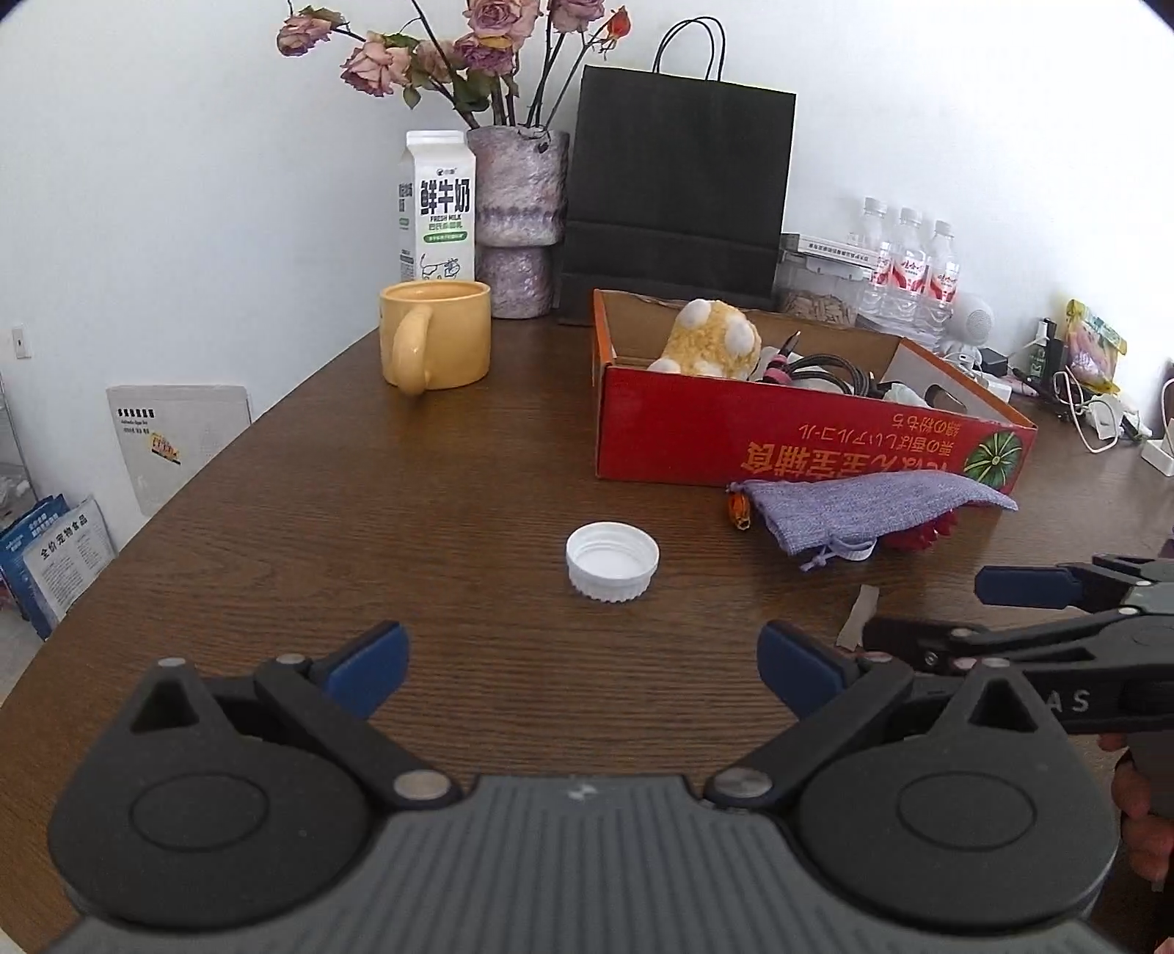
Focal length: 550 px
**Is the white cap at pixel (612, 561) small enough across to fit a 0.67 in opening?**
no

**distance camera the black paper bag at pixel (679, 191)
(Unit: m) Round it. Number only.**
0.57

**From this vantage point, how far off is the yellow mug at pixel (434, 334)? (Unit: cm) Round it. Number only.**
41

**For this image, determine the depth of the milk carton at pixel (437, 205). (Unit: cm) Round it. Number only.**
53

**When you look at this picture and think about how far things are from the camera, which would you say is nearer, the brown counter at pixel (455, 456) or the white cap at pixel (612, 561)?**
white cap

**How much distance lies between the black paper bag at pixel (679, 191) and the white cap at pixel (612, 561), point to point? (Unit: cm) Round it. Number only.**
51

